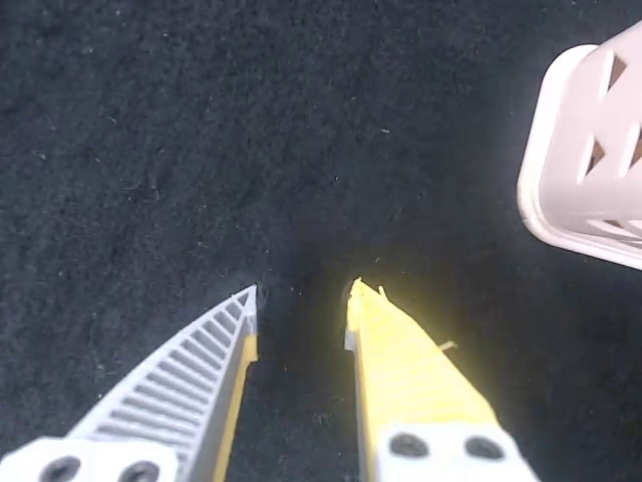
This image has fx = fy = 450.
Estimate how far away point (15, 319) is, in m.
0.138
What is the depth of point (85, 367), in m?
0.141
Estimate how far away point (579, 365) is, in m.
0.166
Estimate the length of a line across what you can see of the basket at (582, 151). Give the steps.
True size ~ 7.3 cm
Edges: (579, 45), (579, 252)
Size in pixels = 252 - 45 = 207 px
